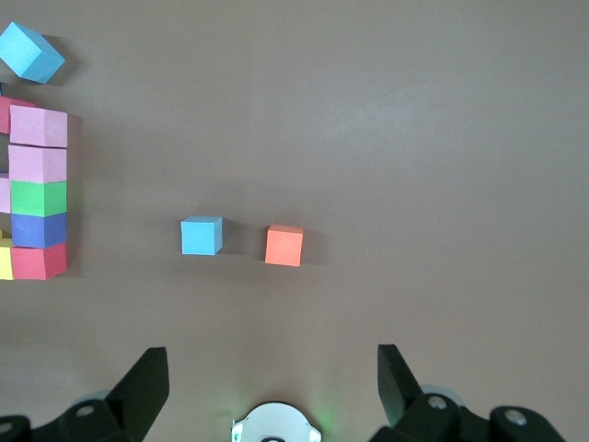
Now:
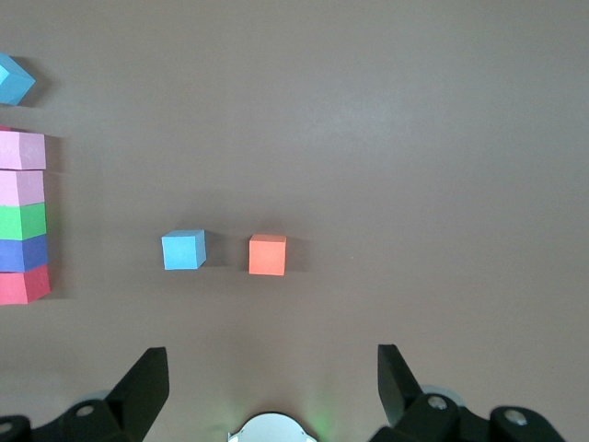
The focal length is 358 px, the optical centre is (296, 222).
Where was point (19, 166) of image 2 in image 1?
[42, 143]
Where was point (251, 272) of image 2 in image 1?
[267, 261]
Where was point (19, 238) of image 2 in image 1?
[42, 214]
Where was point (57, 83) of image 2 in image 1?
[86, 64]
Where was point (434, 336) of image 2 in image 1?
[444, 336]
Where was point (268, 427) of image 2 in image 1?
[273, 417]
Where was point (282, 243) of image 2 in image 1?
[300, 235]
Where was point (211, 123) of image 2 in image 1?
[235, 112]
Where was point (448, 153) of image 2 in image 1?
[470, 155]
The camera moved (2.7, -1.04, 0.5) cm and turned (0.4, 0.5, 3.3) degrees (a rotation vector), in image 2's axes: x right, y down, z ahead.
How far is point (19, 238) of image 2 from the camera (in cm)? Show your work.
Same point in image 1: (42, 214)
Lens distortion: small
Corrected for the turn = (42, 214) rotated by (-0.4, -0.5, -3.3) degrees = (37, 231)
Parallax in x = 37 − 19 = 18 px
Pixels from centre = 37 − 296 = -259 px
Depth = (focal length × move right − pixels from centre × move ahead) / parallax = (358 × 2.7 − (-259) × 0.5) / 18 = (966.6 − (-129.5)) / 18 = 1096.1 / 18 = 60.9 cm
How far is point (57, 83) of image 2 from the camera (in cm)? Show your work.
Same point in image 1: (86, 64)
Lens distortion: small
Corrected for the turn = (86, 64) rotated by (-0.4, -0.5, -3.3) degrees = (74, 79)
Parallax in x = 74 − 57 = 17 px
Pixels from centre = 74 − 296 = -222 px
Depth = (focal length × move right − pixels from centre × move ahead) / parallax = (358 × 2.7 − (-222) × 0.5) / 17 = (966.6 − (-111)) / 17 = 1077.6 / 17 = 63.4 cm
